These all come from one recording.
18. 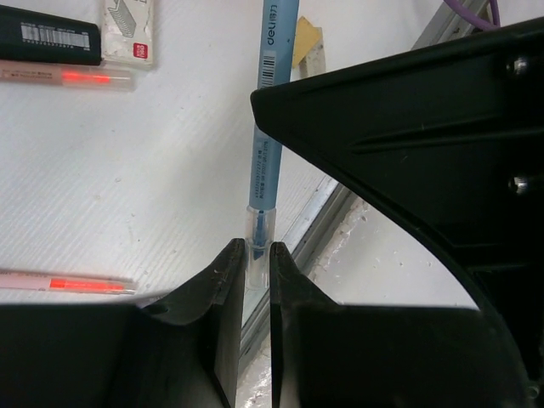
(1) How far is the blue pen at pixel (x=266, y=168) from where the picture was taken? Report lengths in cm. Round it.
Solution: 13 cm
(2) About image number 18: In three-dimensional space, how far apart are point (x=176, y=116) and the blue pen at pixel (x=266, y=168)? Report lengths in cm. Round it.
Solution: 13 cm
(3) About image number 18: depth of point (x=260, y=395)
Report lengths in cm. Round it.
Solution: 33 cm
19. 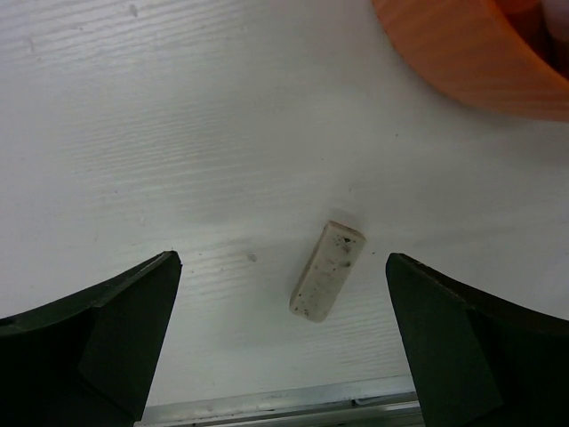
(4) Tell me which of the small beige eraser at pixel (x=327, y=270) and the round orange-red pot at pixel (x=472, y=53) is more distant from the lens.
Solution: The small beige eraser
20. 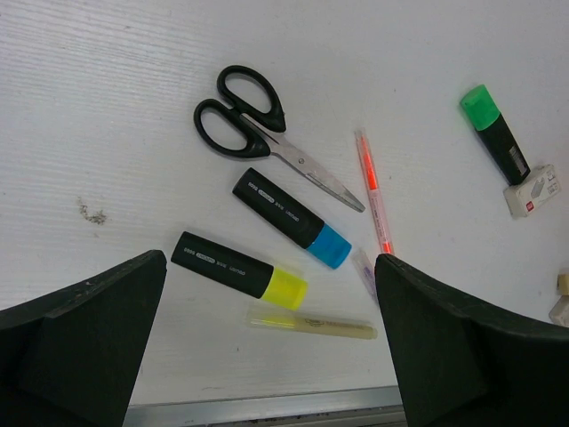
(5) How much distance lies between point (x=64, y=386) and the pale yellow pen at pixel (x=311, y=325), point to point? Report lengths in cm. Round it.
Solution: 22 cm
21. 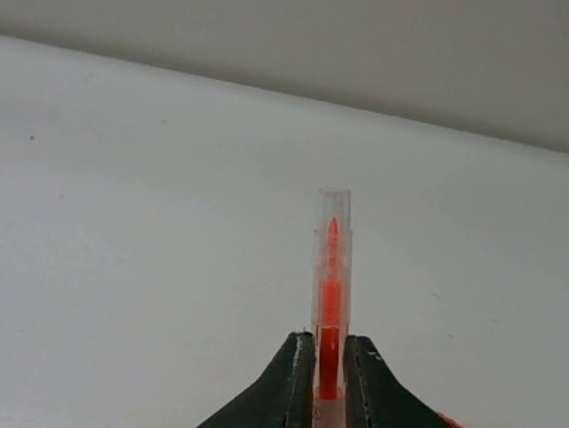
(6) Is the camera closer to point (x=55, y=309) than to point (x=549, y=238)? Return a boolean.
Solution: True
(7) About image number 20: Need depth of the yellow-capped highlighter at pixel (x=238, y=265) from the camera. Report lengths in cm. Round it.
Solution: 26 cm
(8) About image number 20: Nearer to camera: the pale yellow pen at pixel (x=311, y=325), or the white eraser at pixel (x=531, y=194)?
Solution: The pale yellow pen
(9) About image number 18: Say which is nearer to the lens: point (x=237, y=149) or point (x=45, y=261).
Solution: Point (x=45, y=261)
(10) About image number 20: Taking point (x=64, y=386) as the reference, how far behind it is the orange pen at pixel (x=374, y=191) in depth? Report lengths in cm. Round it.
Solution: 21 cm
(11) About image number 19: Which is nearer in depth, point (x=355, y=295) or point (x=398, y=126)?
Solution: Point (x=398, y=126)
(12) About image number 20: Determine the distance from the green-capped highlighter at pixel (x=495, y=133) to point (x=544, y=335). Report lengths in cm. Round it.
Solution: 31 cm
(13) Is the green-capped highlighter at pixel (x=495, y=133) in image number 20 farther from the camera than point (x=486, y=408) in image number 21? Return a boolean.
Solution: False
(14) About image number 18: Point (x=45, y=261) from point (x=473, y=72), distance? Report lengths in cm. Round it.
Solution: 24 cm
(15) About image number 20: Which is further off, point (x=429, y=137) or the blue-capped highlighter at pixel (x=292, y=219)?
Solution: Point (x=429, y=137)
